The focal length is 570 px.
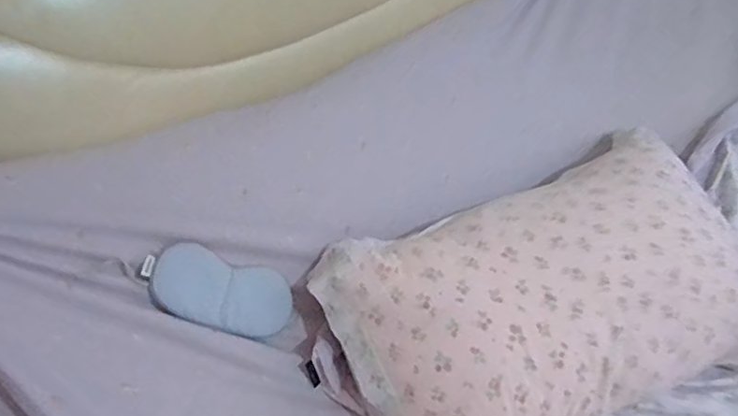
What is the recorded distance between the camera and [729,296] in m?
0.79

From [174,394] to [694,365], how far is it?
2.268 feet

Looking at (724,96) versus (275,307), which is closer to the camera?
(275,307)

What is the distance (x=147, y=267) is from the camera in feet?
2.26

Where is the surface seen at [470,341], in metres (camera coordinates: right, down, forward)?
(0.122, 0.162, 0.689)

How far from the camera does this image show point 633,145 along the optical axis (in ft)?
3.04

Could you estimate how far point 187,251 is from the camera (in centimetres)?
71.9

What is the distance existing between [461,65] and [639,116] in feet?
1.25

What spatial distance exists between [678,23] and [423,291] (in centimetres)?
90.9

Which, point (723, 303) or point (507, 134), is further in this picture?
point (507, 134)

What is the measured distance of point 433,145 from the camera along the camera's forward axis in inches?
37.06

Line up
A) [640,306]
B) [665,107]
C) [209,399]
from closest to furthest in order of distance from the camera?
[209,399], [640,306], [665,107]

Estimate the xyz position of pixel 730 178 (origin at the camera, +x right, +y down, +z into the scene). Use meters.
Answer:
(0.659, -0.055, 1.044)

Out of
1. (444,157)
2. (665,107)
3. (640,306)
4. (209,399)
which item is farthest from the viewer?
(665,107)

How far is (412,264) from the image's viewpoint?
73.2 centimetres

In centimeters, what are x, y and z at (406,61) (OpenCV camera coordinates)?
(6.3, -24.7, 95.0)

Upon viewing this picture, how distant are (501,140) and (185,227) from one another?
57.7cm

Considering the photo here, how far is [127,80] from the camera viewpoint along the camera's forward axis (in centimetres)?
74.9

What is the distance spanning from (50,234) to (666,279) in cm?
76.7

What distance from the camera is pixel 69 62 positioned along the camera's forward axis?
72.5 cm

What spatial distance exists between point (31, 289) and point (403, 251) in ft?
1.45

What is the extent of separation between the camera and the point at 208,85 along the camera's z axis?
0.82 metres

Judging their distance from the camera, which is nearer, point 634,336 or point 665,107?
point 634,336
